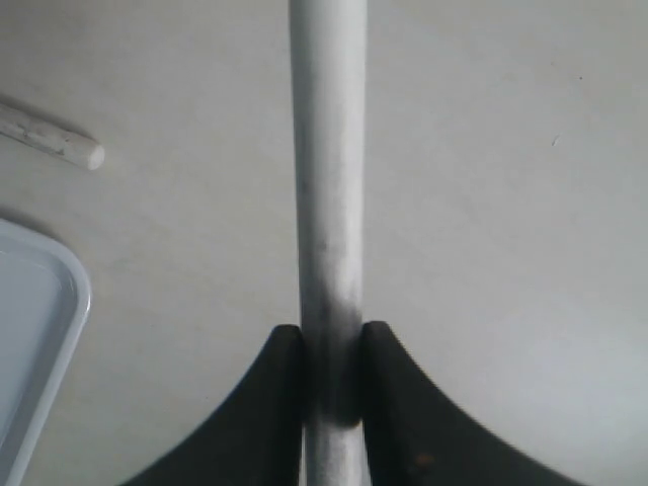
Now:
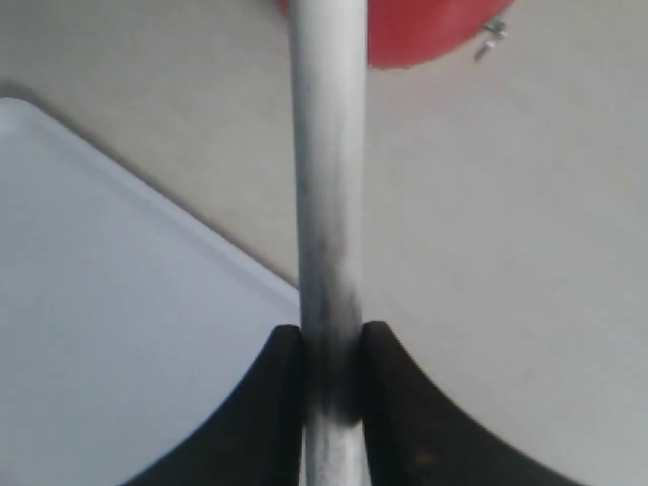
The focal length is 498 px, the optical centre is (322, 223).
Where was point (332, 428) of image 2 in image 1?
moved
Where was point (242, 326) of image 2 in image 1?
out of view
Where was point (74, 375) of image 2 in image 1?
out of view
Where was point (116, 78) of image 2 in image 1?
out of view
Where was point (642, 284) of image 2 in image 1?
[378, 156]
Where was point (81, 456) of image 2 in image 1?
out of view
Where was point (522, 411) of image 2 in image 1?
[290, 300]
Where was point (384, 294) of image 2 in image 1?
[128, 216]
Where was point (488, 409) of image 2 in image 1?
[258, 306]
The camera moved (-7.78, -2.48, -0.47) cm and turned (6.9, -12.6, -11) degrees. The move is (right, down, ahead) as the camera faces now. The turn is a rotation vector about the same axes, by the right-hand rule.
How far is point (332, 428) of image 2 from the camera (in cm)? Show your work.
In image 1: it moved, so can't triangulate
Depth by eye ≈ 10.8 cm
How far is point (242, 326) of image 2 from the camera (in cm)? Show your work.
In image 1: out of view, so can't triangulate
Depth by eye ≈ 28.8 cm
